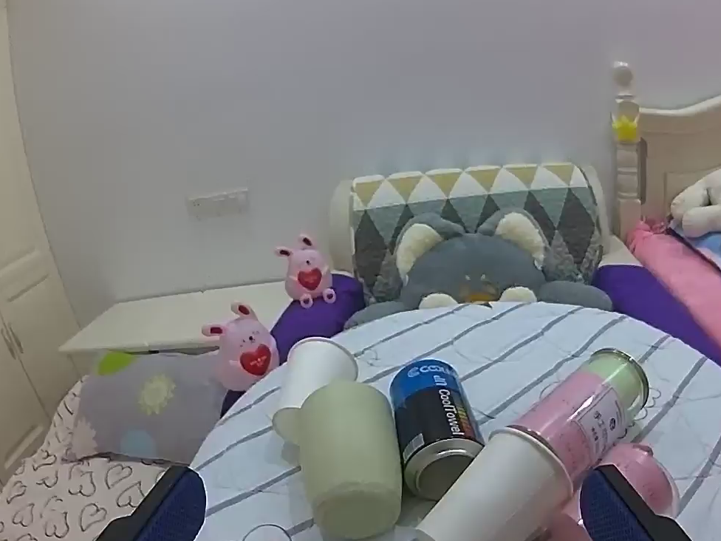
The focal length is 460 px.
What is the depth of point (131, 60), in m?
1.17
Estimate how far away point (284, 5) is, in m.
1.06
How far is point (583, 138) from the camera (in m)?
1.16
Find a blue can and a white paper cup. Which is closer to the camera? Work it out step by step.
Blue can: at (438, 433), depth ≈ 32.0 cm
White paper cup: at (315, 363), depth ≈ 42.5 cm
Depths: 32.0 < 42.5
Closer to the camera: blue can
